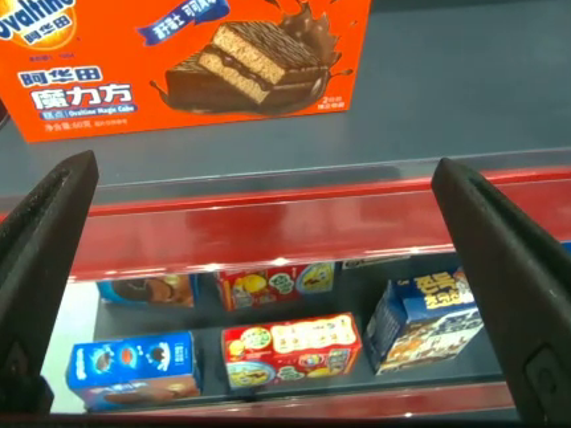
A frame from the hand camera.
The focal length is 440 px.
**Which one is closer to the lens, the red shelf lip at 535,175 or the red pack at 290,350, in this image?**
The red shelf lip.

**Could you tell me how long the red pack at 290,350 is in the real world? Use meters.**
That's around 0.144 meters.

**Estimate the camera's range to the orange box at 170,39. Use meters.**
Roughly 0.183 meters from the viewpoint.

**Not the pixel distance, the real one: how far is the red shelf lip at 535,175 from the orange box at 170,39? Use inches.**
About 6.9 inches.

